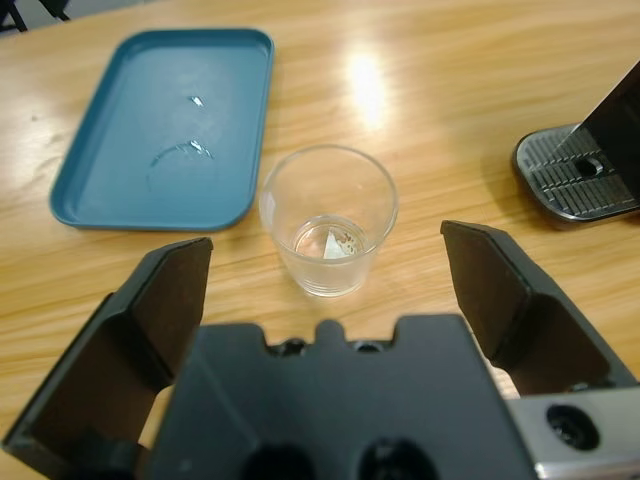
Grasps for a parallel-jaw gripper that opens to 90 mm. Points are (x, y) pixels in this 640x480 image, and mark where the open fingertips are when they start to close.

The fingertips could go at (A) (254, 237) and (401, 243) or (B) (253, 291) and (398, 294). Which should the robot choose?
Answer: A

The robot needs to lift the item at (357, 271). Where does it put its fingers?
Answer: [[255, 220], [401, 218]]

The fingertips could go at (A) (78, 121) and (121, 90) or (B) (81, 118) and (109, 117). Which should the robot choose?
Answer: B

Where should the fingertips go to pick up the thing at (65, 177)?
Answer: [[70, 117], [122, 117]]

